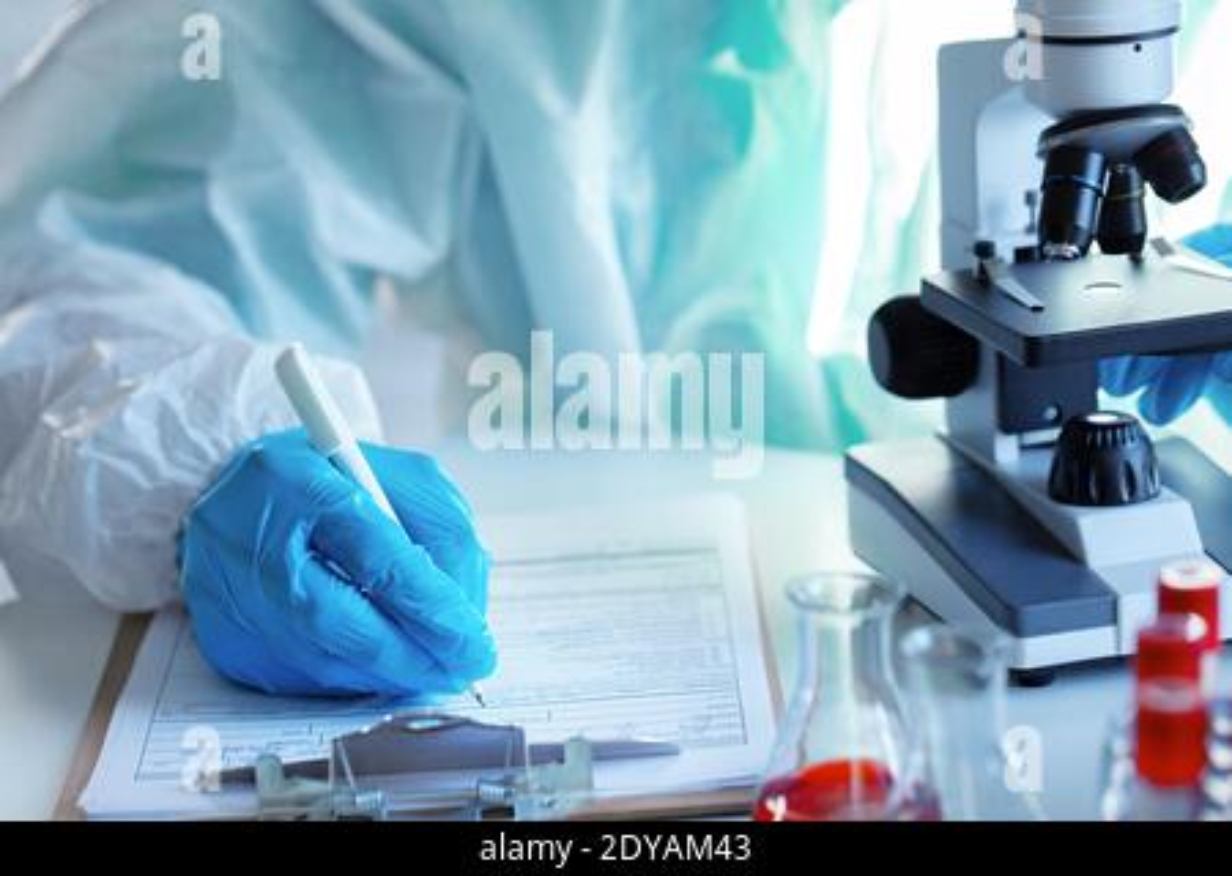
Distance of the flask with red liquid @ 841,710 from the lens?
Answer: 0.997 meters
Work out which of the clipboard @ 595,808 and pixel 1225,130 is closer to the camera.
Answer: the clipboard @ 595,808
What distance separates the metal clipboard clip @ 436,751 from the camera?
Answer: 1.050 meters
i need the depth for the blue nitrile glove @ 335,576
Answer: 1.110 meters
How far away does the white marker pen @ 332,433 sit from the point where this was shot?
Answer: 1.116 meters
